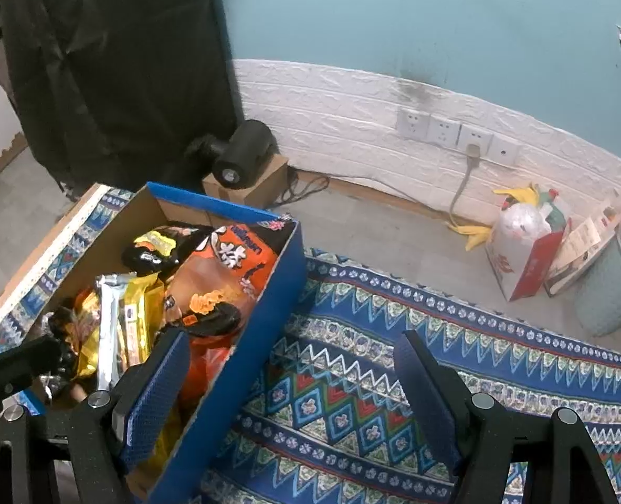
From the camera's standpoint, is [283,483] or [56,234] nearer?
[283,483]

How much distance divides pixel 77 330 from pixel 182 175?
2.236 ft

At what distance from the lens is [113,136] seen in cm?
60.4

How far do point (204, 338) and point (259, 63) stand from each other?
2.783ft

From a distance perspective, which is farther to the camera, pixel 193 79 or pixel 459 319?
pixel 193 79

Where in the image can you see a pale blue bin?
(617, 279)

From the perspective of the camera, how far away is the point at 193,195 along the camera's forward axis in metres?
0.36

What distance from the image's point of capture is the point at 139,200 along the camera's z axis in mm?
378

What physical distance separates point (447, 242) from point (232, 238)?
2.542 ft

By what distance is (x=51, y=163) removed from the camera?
2.194 feet

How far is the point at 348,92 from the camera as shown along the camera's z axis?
791 mm

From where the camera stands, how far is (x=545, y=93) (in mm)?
537

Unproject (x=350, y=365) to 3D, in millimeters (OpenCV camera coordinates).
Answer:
(43, 120, 326)

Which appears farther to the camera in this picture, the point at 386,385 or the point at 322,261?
the point at 322,261

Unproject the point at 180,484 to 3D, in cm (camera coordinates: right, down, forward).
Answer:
(-10.8, 20.0, 20.8)

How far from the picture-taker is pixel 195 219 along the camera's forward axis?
0.40m

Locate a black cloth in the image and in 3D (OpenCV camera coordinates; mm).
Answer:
(107, 43), at (-414, -438, 470)

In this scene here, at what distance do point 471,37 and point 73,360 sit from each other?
2.917 feet

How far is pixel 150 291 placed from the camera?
0.961 feet
